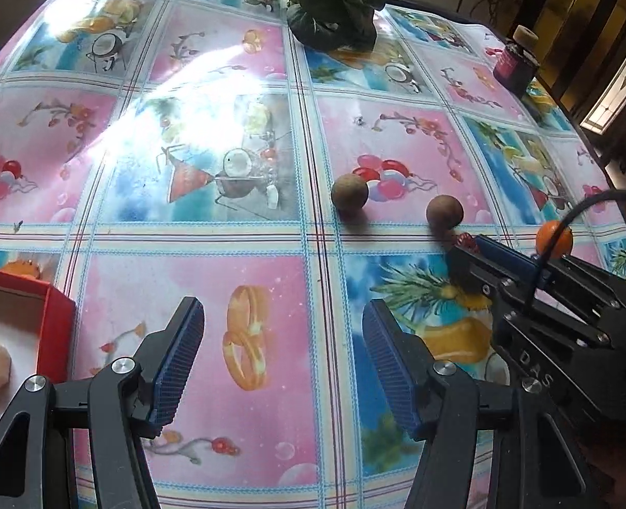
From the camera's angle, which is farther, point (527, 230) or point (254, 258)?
point (527, 230)

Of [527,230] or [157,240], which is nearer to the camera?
[157,240]

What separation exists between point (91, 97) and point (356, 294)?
25.8cm

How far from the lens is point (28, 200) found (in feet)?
0.527

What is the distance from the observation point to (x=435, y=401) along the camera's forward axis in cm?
7.2

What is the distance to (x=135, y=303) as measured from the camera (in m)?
0.151

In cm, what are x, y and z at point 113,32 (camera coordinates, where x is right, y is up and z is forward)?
(-18.9, 21.3, 20.6)

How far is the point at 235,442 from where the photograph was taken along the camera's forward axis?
0.131m

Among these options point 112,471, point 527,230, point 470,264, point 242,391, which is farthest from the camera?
point 527,230

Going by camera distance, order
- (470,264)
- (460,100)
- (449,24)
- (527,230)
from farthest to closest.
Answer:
1. (449,24)
2. (460,100)
3. (527,230)
4. (470,264)

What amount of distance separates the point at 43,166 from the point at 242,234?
0.564ft

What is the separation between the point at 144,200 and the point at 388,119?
7.89 inches

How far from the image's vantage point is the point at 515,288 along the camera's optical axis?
0.135 metres

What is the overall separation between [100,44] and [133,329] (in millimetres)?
263

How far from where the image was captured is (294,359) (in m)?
0.154

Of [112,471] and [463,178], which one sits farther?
[463,178]

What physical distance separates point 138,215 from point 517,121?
1.306 ft

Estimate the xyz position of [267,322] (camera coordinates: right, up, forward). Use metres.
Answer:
(-0.023, -0.035, 0.160)

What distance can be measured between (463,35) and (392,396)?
56.1cm

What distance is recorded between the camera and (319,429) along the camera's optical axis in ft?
0.462

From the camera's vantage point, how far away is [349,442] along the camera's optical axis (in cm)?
14.0

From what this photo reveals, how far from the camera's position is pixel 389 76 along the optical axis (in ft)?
0.929

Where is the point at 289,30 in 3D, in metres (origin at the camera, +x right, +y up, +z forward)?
(-0.021, 0.256, 0.301)
